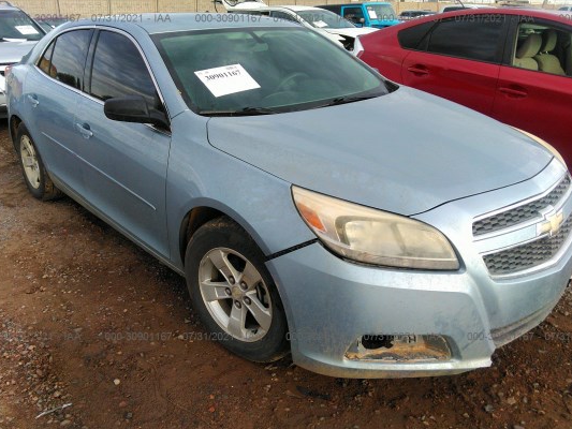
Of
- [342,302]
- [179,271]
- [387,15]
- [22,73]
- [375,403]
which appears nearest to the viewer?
[342,302]

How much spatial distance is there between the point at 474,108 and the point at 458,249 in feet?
10.4

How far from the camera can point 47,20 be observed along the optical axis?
39.7 ft

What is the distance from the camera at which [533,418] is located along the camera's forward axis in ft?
7.11

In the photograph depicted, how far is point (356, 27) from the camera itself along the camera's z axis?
1388cm

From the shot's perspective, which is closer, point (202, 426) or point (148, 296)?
point (202, 426)

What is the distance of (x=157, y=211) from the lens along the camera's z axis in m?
2.68

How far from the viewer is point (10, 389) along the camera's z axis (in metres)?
2.35

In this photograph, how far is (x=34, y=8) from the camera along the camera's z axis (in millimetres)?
31689

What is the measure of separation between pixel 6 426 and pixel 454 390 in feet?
6.40

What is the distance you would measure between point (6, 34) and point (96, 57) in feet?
17.4

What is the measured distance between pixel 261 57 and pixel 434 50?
268 centimetres

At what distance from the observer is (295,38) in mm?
3388

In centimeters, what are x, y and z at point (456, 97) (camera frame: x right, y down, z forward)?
(160, -110, 477)

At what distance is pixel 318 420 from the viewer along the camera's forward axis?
2172 millimetres

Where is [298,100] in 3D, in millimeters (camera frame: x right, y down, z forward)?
(71, -634, 2807)

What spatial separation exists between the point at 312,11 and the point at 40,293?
12491mm

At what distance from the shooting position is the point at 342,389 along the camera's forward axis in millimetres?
2342

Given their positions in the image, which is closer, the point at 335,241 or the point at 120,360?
the point at 335,241

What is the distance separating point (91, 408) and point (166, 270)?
1217mm

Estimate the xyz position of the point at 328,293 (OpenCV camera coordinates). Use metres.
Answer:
(0.16, 0.29, 1.90)

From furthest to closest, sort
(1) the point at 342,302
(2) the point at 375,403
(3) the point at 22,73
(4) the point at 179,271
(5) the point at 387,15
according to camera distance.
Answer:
1. (5) the point at 387,15
2. (3) the point at 22,73
3. (4) the point at 179,271
4. (2) the point at 375,403
5. (1) the point at 342,302

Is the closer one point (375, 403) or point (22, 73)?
point (375, 403)
